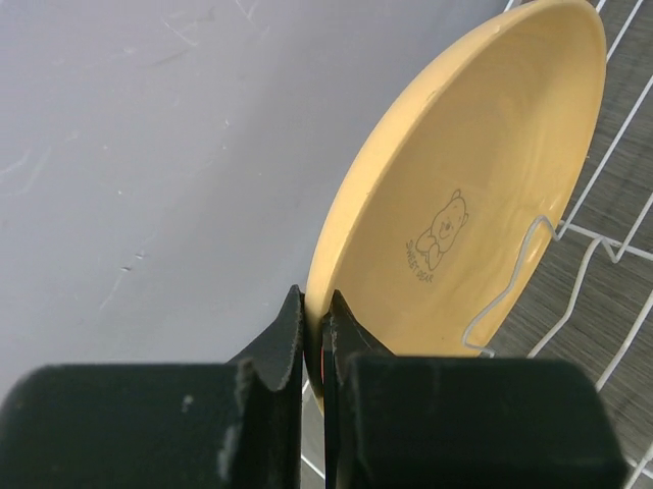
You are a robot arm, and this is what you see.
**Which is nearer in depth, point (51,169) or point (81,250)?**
Point (51,169)

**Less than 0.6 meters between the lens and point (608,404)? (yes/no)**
Yes

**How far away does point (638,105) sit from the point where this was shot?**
0.276 meters

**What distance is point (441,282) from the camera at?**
0.212 meters

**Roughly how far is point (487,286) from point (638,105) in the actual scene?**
0.177 meters

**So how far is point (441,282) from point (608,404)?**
0.151 meters

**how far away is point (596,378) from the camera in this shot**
0.259 meters

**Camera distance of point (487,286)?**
0.237 meters

